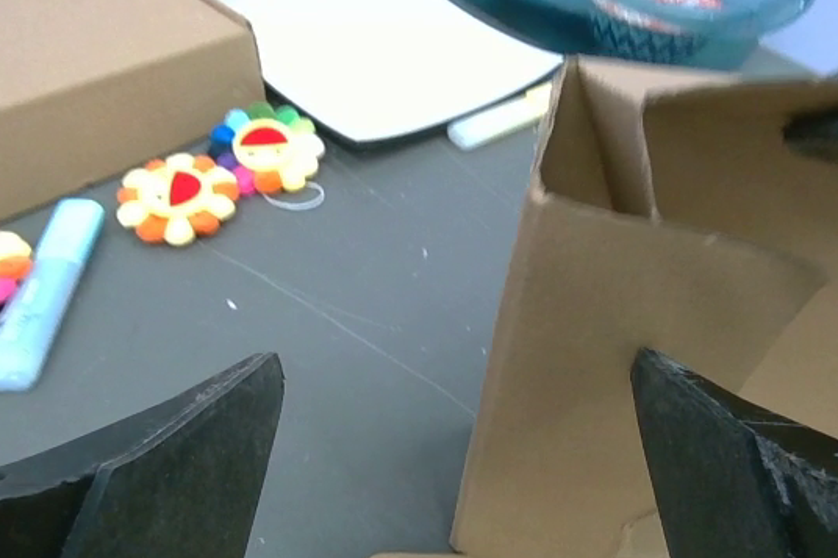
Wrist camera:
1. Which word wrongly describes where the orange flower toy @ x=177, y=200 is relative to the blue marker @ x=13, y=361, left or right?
left
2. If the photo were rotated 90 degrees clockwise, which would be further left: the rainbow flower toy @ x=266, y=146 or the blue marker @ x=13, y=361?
the blue marker
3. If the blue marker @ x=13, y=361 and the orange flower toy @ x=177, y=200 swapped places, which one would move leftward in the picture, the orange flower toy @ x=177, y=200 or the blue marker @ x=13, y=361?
the orange flower toy
